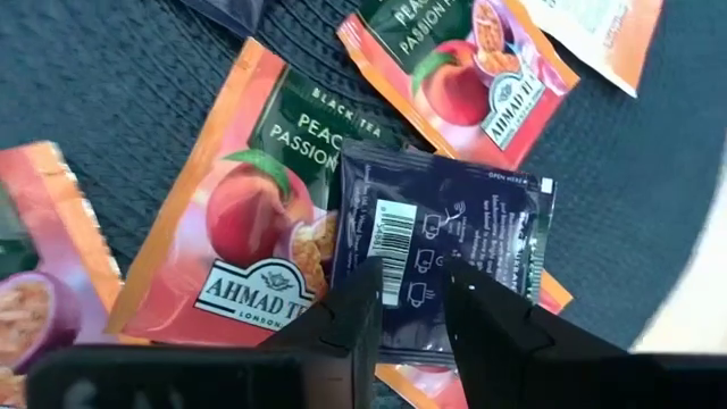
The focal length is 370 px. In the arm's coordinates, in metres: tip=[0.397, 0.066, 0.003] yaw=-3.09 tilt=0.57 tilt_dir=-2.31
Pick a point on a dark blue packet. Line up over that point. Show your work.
Dark blue packet: at (449, 243)
Spot straight below the gripper: (398, 271)
Error right in the image ~ 0.017 m
Error up in the image ~ 0.008 m
Image right, in the arm's axes = (cos(yaw), sin(yaw)) = (cos(-3.09), sin(-3.09)) = (-0.999, -0.052)
Image up, in the arm's axes = (-sin(yaw), cos(yaw)) = (0.052, -0.999)
Move = error right * image right + error up * image up = 0.017 * (-0.999, -0.052) + 0.008 * (0.052, -0.999) = (-0.017, -0.009) m
Target = tip + move = (0.397, 0.066) + (-0.017, -0.009) = (0.380, 0.057) m
Distance to move = sqrt((-0.017)**2 + (-0.009)**2) = 0.019 m
Lined up before the move (within 0.02 m)? 0.019 < 0.02, so yes
